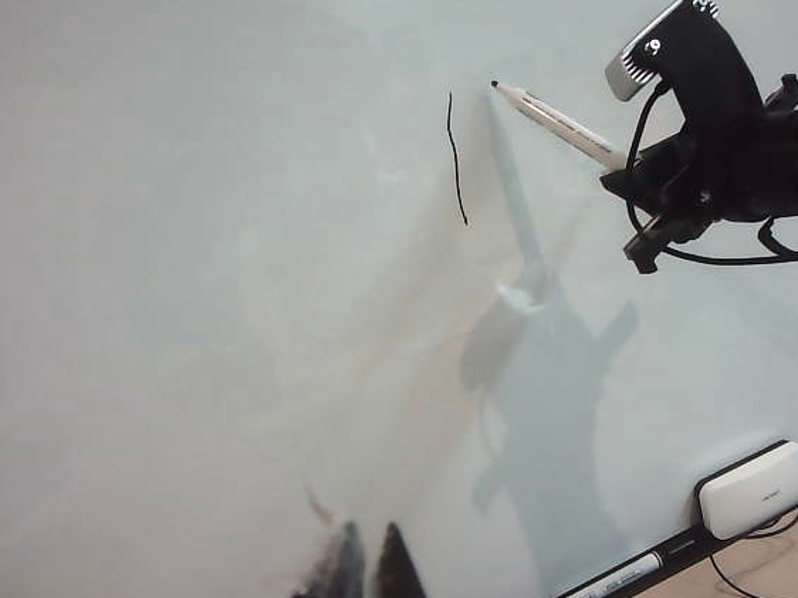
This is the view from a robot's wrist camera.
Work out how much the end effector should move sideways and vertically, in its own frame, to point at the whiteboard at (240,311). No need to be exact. left 14 cm / down 17 cm
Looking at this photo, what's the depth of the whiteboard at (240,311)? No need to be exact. around 48 cm
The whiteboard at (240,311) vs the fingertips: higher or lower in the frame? higher
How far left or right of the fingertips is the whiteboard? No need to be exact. left 14 cm
